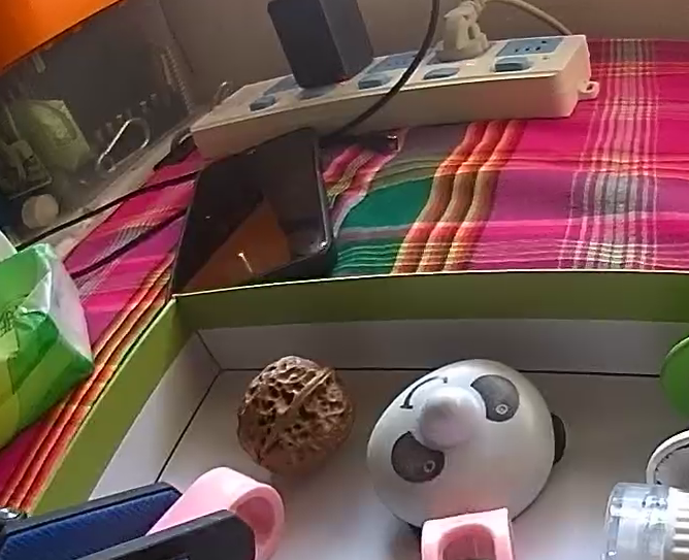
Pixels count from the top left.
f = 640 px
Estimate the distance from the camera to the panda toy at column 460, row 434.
13.5 centimeters
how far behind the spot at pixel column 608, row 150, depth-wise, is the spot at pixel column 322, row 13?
9.5 centimeters
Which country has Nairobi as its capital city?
Kenya
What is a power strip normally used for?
It is used to plug several electrical devices into one wall outlet.
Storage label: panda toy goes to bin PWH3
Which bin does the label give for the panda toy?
The label gives bin PWH3.
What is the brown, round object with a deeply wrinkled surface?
A walnut
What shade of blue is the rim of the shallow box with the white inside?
The rim of that box is green, not blue.
